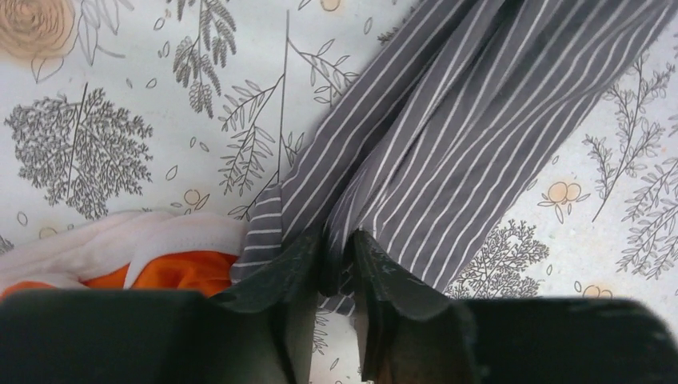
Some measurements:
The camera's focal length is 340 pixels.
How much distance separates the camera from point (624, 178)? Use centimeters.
16.7cm
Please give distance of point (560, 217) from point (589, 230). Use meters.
0.018m
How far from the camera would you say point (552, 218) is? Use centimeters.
17.0cm
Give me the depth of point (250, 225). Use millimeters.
154mm
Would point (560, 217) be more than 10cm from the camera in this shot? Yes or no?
Yes
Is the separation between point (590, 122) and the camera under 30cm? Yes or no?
Yes
